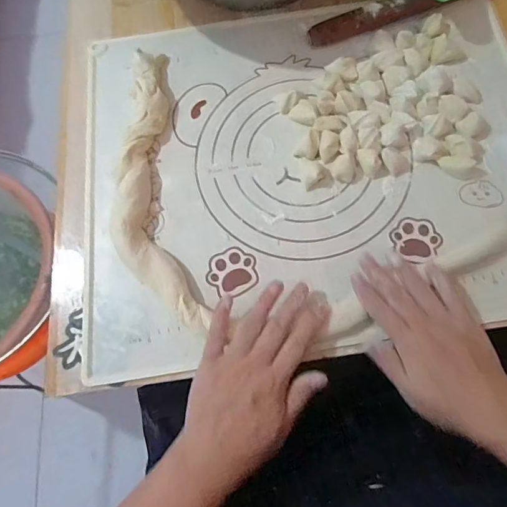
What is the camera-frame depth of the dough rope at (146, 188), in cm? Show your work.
Edge pixels: (141, 51), (188, 328)
Physical size across the line of sight ≈ 29.8 cm
Size in the image = √((188 - 141)² + (328 - 51)²) = 281 px
Focal length ≈ 420 px
Depth = focal length · physical size / size in the image = 420 · 29.8 / 281 = 44.5 cm
